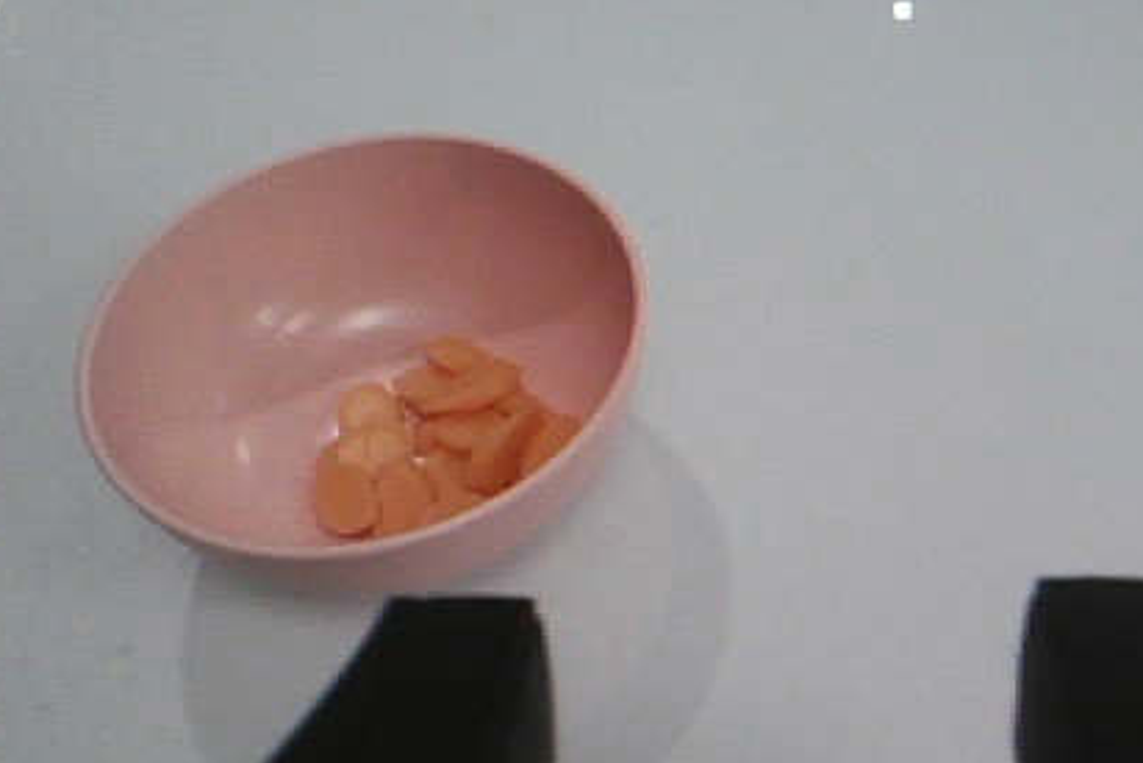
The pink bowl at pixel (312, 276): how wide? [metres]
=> It measures about 0.128 m.
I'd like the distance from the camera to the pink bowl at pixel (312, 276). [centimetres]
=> Somewhere near 35.9 cm.
